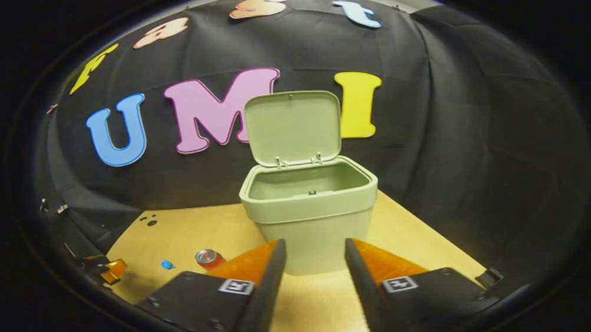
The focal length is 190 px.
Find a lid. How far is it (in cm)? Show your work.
Pixel: (291, 119)
Opposite edges: (247, 133), (340, 122)
Apparent size = √((340 − 247)² + (133 − 122)²) = 94 px
True size ≈ 21.2 cm
Distance = focal length × true size ÷ apparent size = 190 × 21.2 ÷ 94 = 42.9 cm
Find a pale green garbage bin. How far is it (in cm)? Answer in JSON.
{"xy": [301, 210], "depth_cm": 25.0}
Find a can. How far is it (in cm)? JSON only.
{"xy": [210, 260], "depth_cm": 31.2}
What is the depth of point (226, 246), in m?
0.514
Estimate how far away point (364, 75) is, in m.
0.535
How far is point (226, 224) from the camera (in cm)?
64.9
